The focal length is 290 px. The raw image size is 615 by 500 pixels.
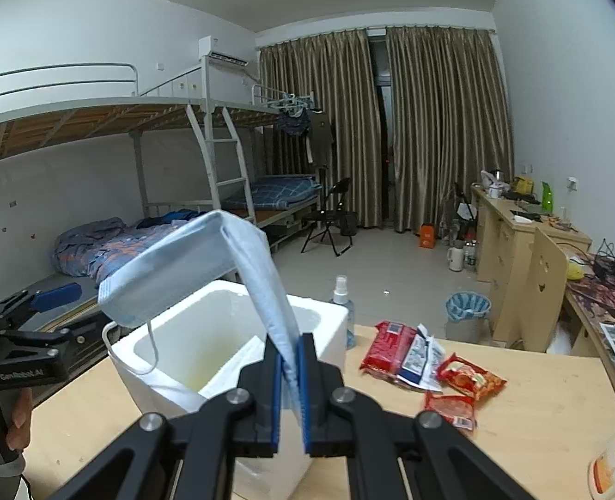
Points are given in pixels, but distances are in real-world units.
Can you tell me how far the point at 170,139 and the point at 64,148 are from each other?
1.16 m

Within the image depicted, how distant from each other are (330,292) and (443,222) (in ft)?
5.73

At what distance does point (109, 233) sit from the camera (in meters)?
1.70

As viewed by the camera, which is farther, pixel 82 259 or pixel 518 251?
pixel 82 259

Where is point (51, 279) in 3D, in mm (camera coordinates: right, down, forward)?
(-1795, 174, 1382)

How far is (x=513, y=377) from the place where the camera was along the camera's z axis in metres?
0.33

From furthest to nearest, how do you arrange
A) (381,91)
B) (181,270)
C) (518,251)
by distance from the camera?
(381,91) > (518,251) > (181,270)

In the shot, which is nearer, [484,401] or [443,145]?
[484,401]

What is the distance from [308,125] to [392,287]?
182.8 centimetres

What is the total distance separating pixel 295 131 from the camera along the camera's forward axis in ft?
8.81

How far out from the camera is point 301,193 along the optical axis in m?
3.29

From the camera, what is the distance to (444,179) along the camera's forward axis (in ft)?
9.88

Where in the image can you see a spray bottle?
(343, 301)

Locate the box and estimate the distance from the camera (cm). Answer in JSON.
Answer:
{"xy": [321, 322], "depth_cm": 25.4}

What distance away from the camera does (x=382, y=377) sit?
14.57 inches

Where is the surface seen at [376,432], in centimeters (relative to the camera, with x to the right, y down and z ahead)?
(1.8, 4.5, 5.9)

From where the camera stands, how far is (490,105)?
2.49 metres

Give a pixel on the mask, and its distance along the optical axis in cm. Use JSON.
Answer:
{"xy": [215, 271], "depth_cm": 13.1}

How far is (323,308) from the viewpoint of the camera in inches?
10.88

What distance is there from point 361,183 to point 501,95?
2202 mm
